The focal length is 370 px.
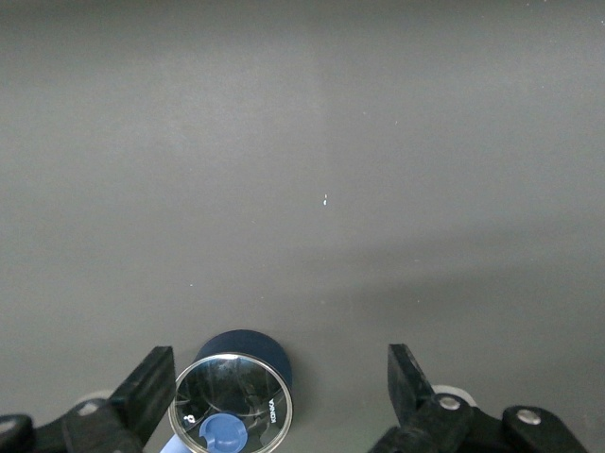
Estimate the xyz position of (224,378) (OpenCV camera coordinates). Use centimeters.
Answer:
(-11.1, 20.3, 49.8)

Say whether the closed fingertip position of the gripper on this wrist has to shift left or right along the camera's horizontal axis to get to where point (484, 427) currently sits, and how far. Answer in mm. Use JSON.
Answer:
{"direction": "right", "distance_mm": 60}

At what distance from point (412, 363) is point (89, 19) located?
59.4 centimetres

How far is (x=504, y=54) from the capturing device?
1.635 feet

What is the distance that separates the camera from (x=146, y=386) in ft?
0.410

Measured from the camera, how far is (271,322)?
57.0 centimetres

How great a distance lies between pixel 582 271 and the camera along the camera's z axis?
1.818ft

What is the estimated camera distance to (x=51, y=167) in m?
0.528

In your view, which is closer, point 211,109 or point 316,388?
point 211,109

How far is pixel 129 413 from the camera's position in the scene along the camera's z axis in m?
0.114

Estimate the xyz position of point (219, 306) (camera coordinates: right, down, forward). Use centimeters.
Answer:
(-13.3, 11.7, 56.6)

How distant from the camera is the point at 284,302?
0.564m

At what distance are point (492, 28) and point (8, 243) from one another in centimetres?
76.5

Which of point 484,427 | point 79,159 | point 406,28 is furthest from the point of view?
point 79,159

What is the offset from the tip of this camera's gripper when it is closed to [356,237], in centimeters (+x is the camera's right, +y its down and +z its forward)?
(8.6, -5.2, 38.2)

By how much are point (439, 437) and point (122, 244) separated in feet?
1.822

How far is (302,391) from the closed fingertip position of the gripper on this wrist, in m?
0.471

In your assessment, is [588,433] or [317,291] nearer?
[317,291]

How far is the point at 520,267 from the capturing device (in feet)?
1.817

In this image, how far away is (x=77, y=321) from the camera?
1.872 ft

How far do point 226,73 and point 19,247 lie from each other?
408 mm

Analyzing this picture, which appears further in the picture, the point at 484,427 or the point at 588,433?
the point at 588,433

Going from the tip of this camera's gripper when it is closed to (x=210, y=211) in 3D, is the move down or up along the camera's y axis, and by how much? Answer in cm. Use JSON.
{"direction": "up", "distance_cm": 9.0}

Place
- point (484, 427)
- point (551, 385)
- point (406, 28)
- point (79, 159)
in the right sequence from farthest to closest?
point (551, 385) > point (79, 159) > point (406, 28) > point (484, 427)

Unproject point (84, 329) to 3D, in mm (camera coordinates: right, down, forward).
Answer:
(-349, 157, 573)

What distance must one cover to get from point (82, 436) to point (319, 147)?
1.540ft

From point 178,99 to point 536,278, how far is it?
0.593m
